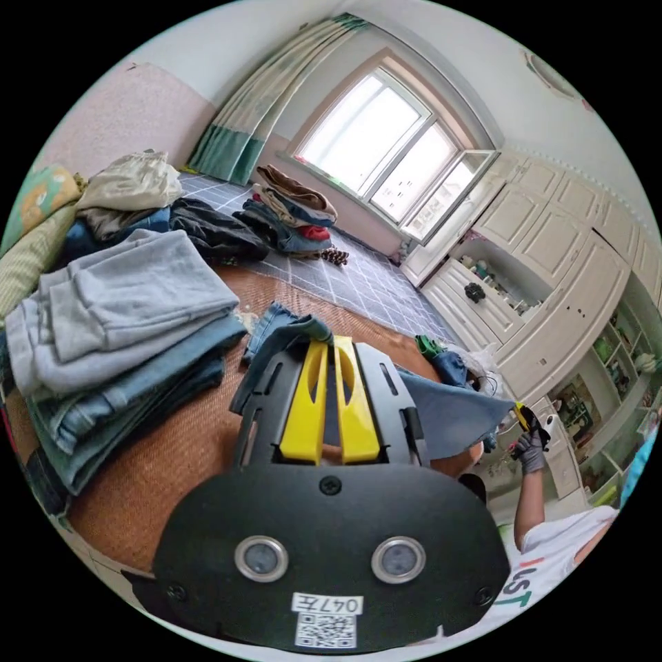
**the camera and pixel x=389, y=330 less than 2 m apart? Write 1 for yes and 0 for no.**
1

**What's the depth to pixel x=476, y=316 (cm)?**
149.7 cm

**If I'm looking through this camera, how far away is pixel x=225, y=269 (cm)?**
47.8 cm

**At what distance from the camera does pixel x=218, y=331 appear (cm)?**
27.7 cm

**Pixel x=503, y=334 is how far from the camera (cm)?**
126.0 cm

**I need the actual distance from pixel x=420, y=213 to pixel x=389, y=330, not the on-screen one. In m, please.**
2.276 m

